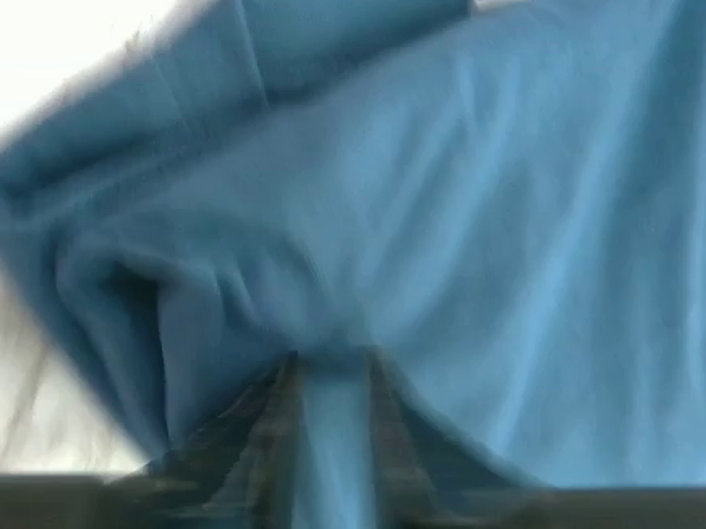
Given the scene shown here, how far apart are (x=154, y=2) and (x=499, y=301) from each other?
10.3cm

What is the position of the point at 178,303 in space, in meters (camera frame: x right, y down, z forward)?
(-0.033, 0.007, 0.120)

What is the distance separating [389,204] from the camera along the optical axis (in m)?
0.140

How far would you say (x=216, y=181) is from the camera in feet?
0.406

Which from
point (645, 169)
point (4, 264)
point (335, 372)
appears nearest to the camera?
point (4, 264)

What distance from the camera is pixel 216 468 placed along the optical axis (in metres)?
0.081

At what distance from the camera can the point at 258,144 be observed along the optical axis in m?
0.129

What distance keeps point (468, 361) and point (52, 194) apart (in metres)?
0.101

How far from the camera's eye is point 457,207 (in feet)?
0.495

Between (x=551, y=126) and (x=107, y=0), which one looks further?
(x=551, y=126)

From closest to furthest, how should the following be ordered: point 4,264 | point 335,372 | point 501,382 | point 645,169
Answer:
point 4,264 → point 335,372 → point 501,382 → point 645,169

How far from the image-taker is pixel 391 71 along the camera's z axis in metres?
0.141

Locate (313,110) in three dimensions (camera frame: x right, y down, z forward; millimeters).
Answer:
(-8, -32, 134)

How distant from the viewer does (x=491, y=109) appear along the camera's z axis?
152 mm

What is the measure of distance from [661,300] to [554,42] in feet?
0.276

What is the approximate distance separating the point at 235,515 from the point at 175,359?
0.205 ft

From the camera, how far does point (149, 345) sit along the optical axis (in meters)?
0.123

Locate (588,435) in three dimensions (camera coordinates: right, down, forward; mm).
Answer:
(68, 50, 183)

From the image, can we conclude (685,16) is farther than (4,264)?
Yes

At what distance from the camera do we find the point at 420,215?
0.145 m

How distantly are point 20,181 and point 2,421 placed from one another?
0.050 meters

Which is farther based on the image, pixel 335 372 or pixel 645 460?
pixel 645 460

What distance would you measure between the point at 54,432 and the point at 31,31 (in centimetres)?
8.1
